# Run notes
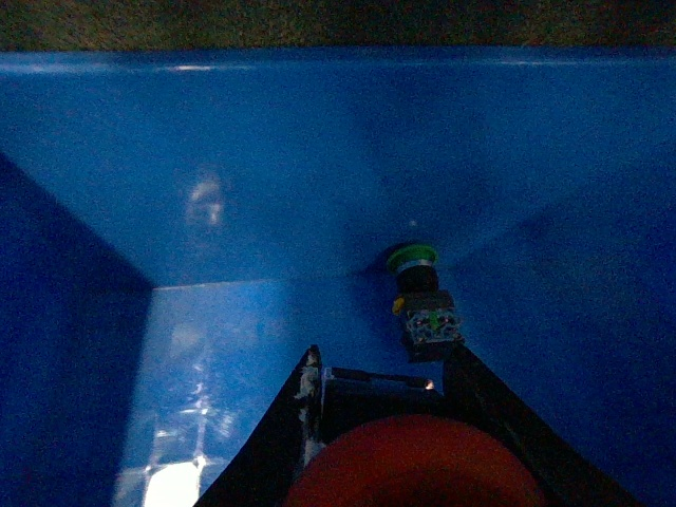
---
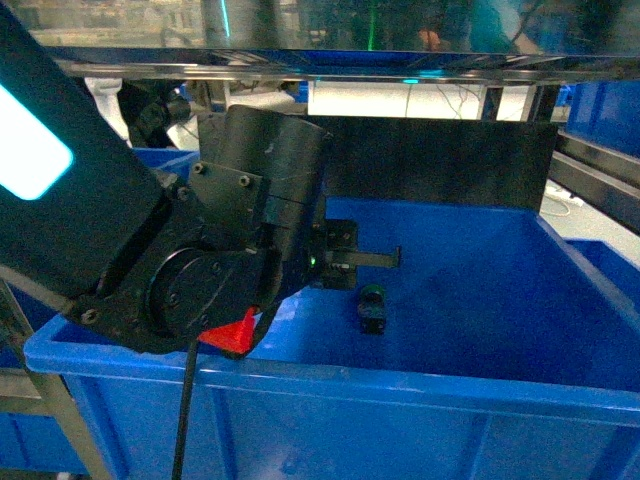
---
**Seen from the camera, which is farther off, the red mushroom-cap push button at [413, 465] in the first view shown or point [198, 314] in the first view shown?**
point [198, 314] in the first view shown

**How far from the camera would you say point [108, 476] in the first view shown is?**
0.237 m

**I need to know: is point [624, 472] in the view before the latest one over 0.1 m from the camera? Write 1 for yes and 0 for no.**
1

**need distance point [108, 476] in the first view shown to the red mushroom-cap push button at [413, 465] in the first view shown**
0.244 m

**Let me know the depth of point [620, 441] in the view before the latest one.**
0.271 m

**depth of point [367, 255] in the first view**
0.296 m

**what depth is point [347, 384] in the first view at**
0.093 m

